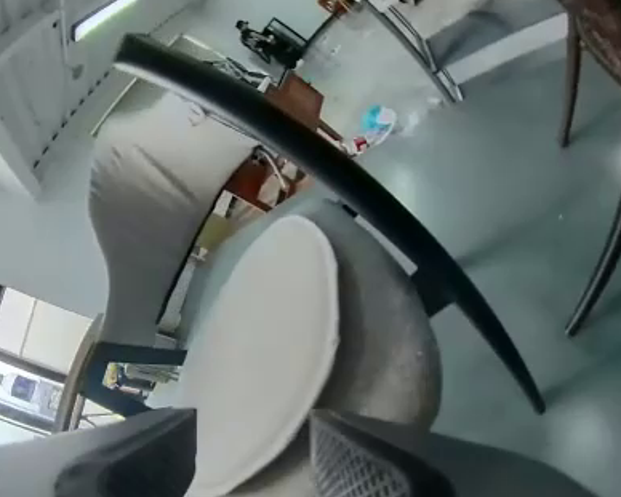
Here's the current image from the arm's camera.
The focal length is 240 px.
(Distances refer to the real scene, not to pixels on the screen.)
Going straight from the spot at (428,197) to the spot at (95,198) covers 0.83 m.
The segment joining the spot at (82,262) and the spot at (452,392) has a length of 3.58 m.
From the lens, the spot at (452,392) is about 0.36 m away.
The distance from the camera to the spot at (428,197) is 0.69 m.
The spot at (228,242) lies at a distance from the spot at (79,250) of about 2.05 m.
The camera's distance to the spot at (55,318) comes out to 1.93 m.
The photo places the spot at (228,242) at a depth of 2.40 m.
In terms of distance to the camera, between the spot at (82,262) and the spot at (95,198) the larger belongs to the spot at (82,262).
